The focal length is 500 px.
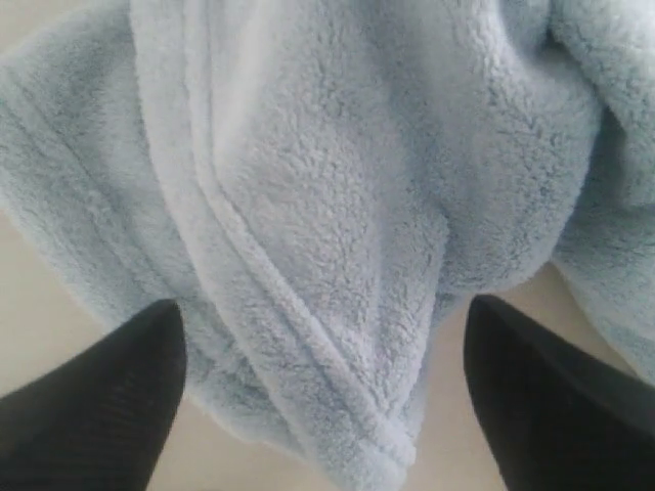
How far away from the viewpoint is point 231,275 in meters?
0.131

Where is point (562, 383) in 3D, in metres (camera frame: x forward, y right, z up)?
(0.079, 0.037, -0.025)

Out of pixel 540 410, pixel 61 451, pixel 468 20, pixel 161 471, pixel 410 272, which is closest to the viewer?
pixel 61 451

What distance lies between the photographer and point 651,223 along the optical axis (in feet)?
0.445

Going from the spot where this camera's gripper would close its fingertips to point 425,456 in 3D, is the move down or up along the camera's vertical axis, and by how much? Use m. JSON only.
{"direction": "down", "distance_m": 0.051}

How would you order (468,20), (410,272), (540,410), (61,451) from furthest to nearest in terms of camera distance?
(410,272)
(468,20)
(540,410)
(61,451)

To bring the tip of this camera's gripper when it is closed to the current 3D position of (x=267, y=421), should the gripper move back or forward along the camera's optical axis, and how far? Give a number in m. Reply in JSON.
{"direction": "forward", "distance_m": 0.024}

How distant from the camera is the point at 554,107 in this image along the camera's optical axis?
4.84 inches

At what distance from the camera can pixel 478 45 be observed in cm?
11.9

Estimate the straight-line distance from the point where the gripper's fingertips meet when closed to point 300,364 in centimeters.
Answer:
1.5

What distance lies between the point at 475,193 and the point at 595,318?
78 mm

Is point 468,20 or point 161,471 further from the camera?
point 161,471

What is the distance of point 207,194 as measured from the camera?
0.430ft

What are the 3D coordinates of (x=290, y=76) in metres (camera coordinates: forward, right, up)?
(0.121, -0.009, 0.035)

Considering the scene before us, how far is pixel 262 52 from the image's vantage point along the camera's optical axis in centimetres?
12.4

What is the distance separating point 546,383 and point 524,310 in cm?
10.5

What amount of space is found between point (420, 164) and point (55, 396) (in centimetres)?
10.4

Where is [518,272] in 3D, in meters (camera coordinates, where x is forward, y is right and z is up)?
(0.147, 0.056, -0.014)

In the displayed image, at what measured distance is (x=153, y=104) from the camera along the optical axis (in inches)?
5.73

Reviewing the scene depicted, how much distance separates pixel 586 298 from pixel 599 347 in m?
0.029

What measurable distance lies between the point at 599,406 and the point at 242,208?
3.43 inches

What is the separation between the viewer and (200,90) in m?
0.139

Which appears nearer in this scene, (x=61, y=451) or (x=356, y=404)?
(x=61, y=451)

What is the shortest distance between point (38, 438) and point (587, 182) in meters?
0.145

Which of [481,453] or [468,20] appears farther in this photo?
[481,453]

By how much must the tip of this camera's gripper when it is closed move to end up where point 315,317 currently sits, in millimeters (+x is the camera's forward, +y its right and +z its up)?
(11, -4, 7)

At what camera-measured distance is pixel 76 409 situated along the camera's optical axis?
70 mm
